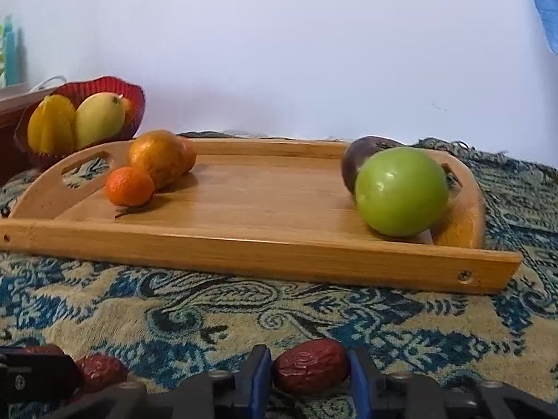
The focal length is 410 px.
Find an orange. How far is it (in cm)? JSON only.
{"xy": [129, 186], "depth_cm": 28.7}
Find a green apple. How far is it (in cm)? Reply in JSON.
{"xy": [400, 183], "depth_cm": 23.8}
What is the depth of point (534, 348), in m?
0.18
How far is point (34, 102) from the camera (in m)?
0.58
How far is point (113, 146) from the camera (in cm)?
40.6
